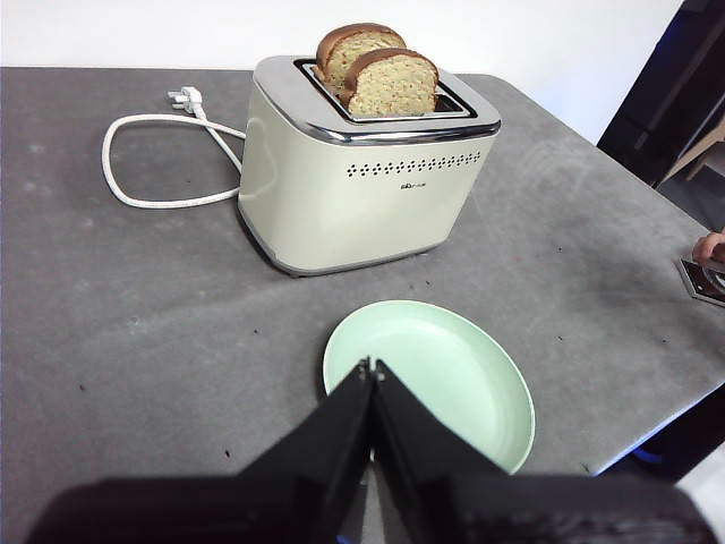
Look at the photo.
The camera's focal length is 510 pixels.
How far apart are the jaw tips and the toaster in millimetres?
Estimated at 355 mm.
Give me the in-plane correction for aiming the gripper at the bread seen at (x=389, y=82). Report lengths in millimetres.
About 16 mm right and 70 mm up.
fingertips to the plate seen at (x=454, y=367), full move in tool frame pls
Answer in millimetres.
Move the gripper 83 mm right, 195 mm down and 329 mm forward.
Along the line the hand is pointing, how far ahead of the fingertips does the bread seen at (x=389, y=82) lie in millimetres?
385 mm.
